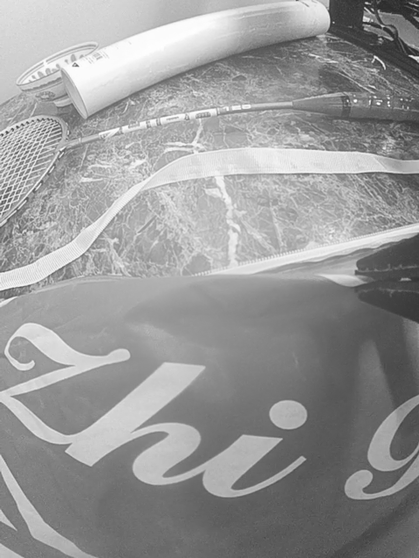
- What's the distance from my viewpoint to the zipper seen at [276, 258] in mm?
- The camera is 165 mm from the zipper seen at [276, 258].
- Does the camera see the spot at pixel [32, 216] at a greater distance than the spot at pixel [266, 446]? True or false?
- true
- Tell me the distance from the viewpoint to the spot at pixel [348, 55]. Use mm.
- Approximately 302 mm.
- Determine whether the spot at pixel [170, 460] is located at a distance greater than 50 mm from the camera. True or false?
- true
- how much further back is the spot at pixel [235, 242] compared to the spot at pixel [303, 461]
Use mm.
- I'd say 60 mm.
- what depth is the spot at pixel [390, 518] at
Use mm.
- Roughly 91 mm.
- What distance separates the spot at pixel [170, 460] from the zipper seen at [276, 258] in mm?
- Best guess: 119 mm.
